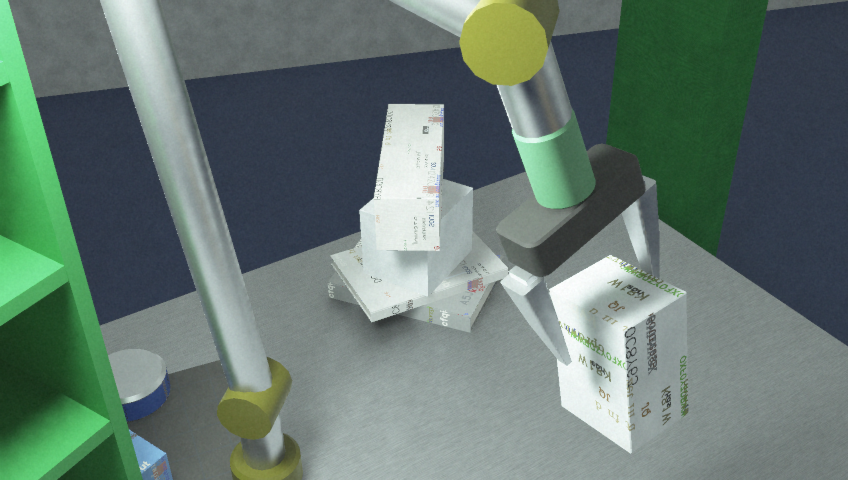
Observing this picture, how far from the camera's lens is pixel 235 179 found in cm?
271.6

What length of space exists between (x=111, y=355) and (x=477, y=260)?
0.440 meters

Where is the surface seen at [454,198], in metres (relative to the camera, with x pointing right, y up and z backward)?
(0.036, 0.049, -1.114)

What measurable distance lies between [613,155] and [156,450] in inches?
20.83

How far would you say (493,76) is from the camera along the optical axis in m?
0.566

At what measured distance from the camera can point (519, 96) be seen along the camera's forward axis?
58.5 cm

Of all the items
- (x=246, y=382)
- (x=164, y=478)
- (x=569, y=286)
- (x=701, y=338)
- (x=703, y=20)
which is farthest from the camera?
(x=703, y=20)

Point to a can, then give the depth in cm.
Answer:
(140, 381), 100.8 cm

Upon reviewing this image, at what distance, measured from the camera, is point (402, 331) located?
1.122 metres

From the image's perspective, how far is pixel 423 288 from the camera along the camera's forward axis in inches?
43.68

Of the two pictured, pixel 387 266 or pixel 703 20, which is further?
pixel 703 20

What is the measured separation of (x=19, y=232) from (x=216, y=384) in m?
0.400

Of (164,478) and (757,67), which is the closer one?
(164,478)

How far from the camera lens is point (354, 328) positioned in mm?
1128

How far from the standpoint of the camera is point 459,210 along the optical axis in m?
1.118

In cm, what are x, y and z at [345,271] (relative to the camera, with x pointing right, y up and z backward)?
(-9.5, -3.8, -115.6)

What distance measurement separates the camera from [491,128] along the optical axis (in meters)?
2.935

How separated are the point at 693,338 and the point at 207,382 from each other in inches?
21.93
